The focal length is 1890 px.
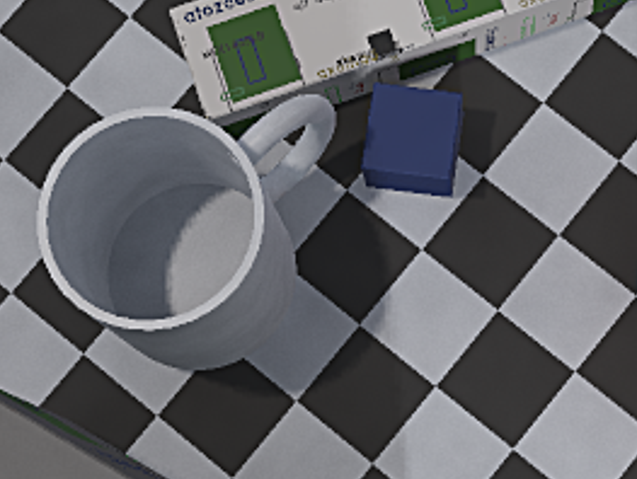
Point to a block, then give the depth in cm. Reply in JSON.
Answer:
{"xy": [412, 139], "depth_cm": 68.7}

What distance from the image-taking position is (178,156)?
2.223ft

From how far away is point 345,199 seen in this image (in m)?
0.719

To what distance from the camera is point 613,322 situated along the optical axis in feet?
2.298

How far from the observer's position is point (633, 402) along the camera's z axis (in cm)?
69.4

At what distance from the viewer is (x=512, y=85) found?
721mm
